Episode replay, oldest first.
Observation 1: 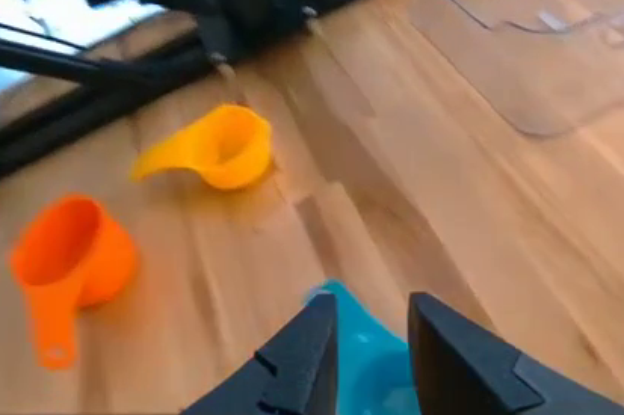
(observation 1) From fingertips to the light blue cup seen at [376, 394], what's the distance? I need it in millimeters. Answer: 197 millimetres.
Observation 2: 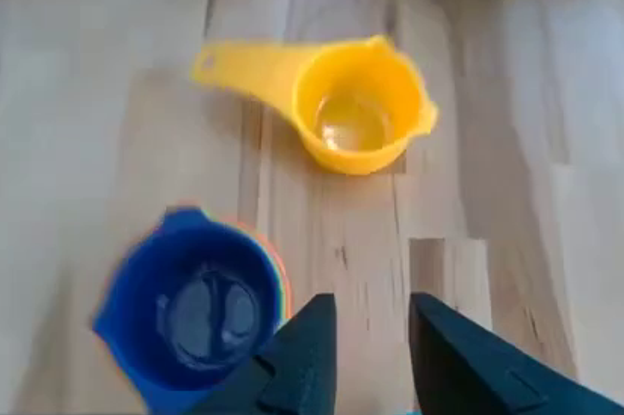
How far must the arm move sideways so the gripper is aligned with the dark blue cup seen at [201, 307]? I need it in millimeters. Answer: Left by 79 millimetres.
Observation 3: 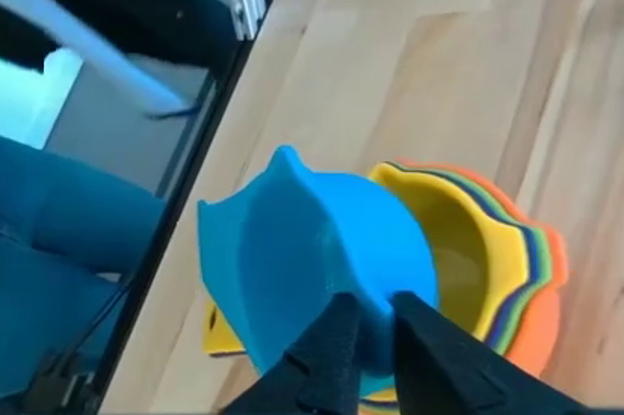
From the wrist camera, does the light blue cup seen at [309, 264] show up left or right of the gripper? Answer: Left.
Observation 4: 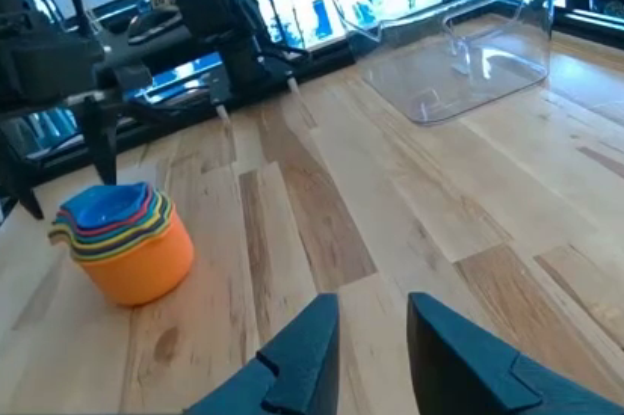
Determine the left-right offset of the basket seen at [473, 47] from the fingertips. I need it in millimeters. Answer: Right by 119 millimetres.
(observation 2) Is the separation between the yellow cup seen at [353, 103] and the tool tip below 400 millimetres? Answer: Yes.
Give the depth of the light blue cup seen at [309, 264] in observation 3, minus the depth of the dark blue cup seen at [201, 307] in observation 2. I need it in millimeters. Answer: -139 millimetres.
